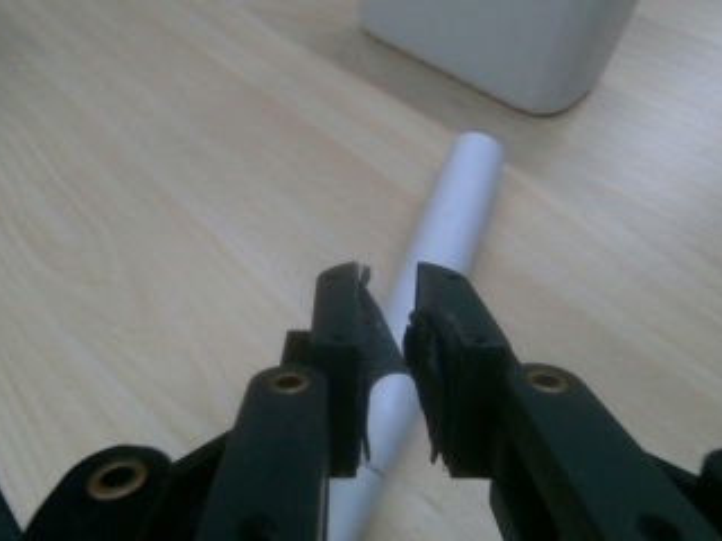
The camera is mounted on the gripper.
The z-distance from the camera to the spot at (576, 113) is 266 millimetres.
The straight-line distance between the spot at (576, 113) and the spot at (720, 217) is 86 millimetres.
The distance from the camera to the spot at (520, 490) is 68 millimetres.
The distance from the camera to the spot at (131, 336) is 182 millimetres.
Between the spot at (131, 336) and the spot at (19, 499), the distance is 61 millimetres.
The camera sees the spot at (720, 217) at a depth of 226 millimetres.
